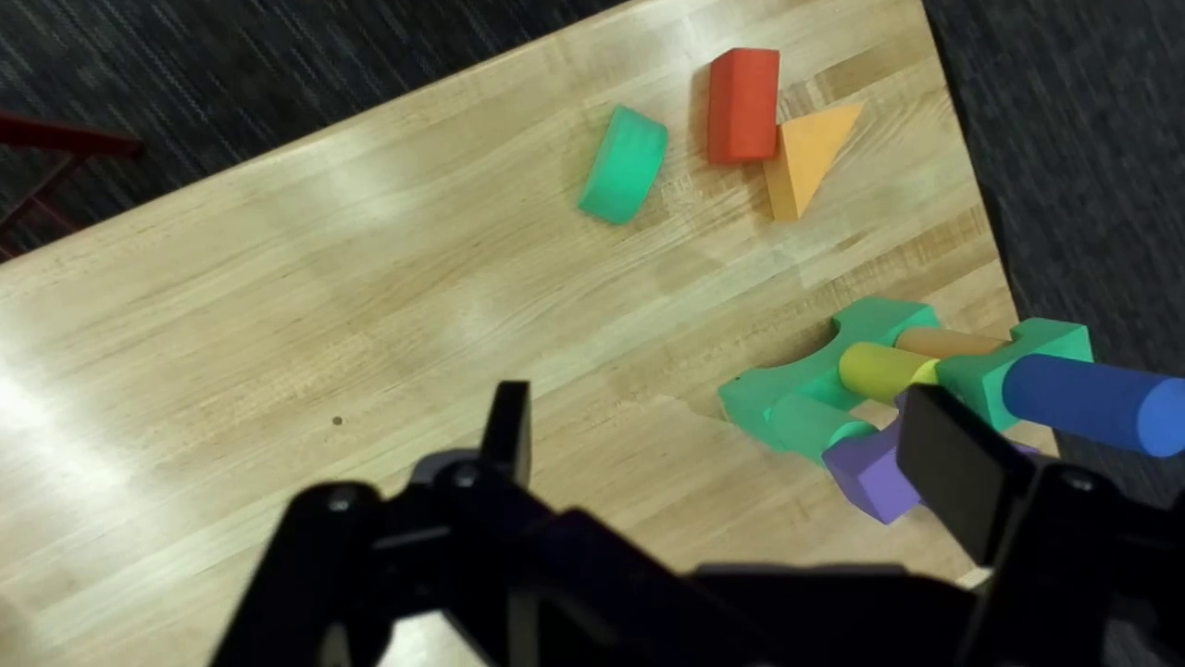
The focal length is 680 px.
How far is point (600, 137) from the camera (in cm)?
49.5
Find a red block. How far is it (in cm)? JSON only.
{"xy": [744, 106], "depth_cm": 47.9}
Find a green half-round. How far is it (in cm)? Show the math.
Location: (624, 168)
Opposite edges: (605, 220), (645, 117)
Span in pixels = √((645 − 605)² + (220 − 117)²) = 110 px
Actual span ≈ 7.7 cm
Depth = focal length × actual span ÷ span in pixels = 680 × 7.7 ÷ 110 = 47.6 cm
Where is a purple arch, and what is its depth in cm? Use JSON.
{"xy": [876, 468], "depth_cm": 37.1}
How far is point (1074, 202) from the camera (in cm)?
201.8
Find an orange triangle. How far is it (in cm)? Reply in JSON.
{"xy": [807, 157], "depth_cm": 49.8}
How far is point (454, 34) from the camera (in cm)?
137.0
